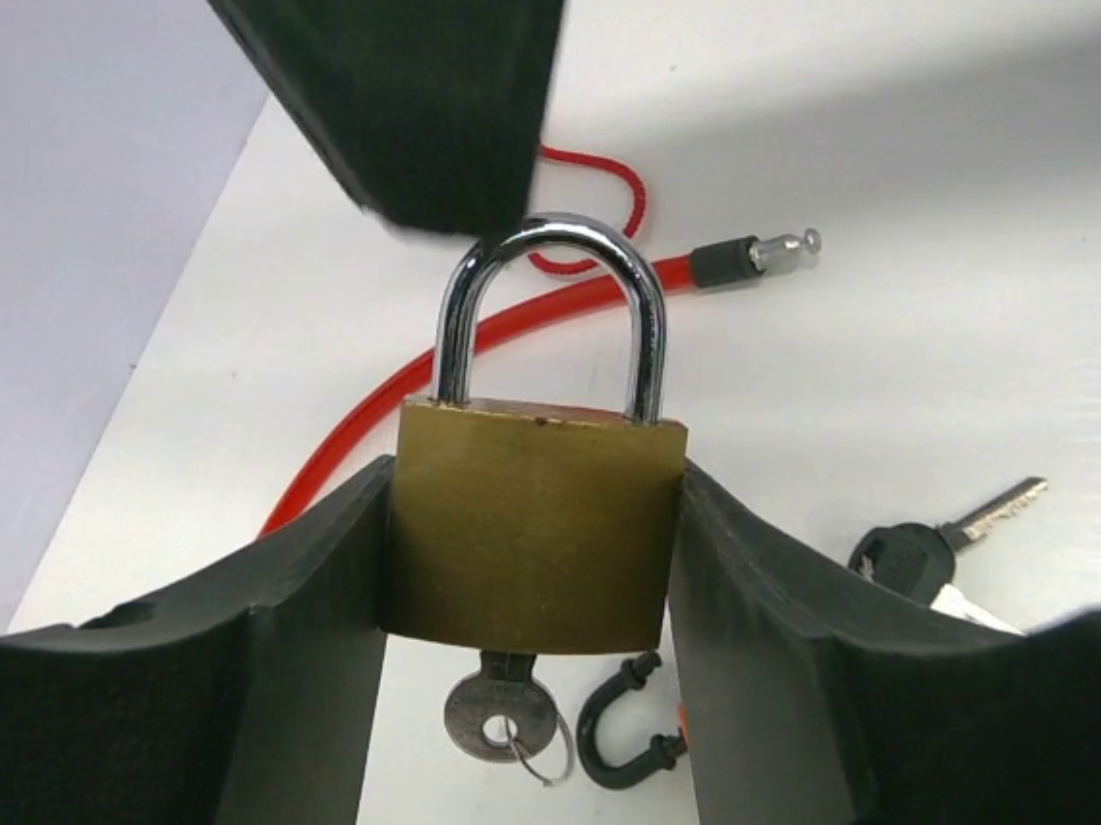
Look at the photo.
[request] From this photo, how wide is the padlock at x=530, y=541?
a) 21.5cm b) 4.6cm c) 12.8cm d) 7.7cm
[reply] b
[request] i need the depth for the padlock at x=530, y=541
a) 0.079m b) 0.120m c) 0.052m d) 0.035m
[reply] b
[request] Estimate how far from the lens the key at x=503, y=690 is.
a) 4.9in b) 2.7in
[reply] a
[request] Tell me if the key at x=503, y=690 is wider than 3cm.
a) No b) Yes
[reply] a
